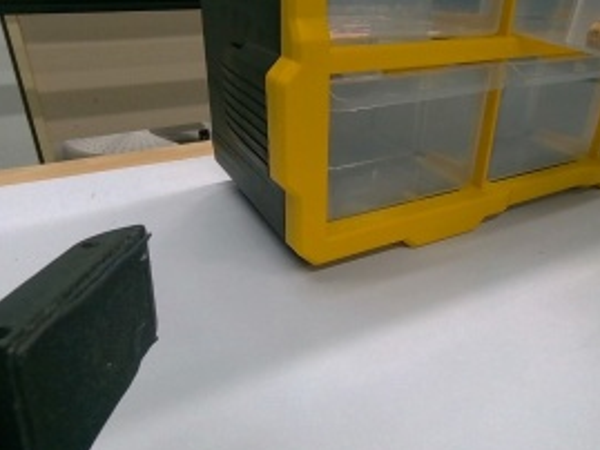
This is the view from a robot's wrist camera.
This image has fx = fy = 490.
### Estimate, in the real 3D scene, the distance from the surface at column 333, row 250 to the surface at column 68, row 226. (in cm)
17.9 cm

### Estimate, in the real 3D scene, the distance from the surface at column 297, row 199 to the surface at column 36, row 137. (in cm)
120.3 cm

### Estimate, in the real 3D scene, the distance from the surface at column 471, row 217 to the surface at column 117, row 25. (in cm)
116.0 cm

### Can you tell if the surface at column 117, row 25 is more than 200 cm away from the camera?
No

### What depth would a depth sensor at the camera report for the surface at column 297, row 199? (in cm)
24.4 cm

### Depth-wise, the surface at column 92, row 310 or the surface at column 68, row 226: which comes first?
The surface at column 92, row 310

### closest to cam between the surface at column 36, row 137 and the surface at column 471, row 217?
The surface at column 471, row 217

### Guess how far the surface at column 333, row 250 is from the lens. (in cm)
26.7 cm

